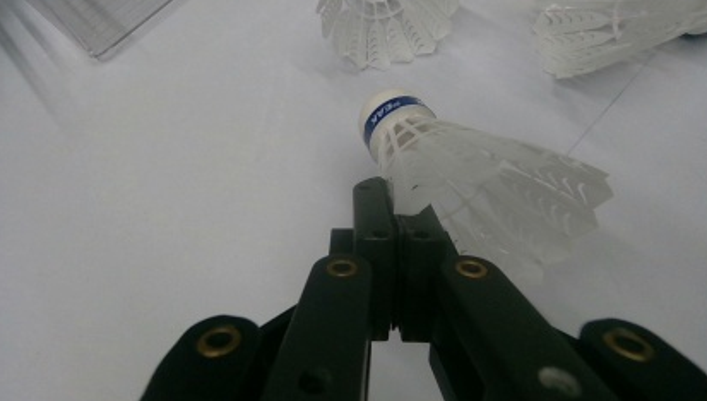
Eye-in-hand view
Question: what is distance between the spot at 110,62 and the shuttlecock near 473,177
Answer in cm. Reply in plain English.
Answer: About 23.2 cm apart.

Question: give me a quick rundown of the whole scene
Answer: A black gripper with brass-coloured rings at its joints reaches in from the bottom over a plain white surface. One white shuttlecock lies on its side just ahead of the jaws, and two more are partly cut off at the top edge. A clear or greyish tray-like object pokes in at the top left corner.

Question: how far away is the shuttlecock near 473,177 from the camera in this shot
Answer in cm. Reply in plain English.
Answer: Approximately 12.0 cm.

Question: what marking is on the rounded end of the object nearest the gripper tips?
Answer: It has a blue band with white lettering that looks like "PEAK".

Question: How far does the camera sit from the spot at 55,115 in cm? Reply in plain English.
Answer: 22.1 cm from the camera.

Question: Taking 31 cm as the threshold, is the spot at 286,17 beyond it from the camera? (yes/no)
Answer: No.

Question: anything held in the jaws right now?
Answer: Nothing seems to be gripped; the jaws look closed, with the tips overlapping the nearest shuttlecock's skirt in view, so light contact can't be ruled out.

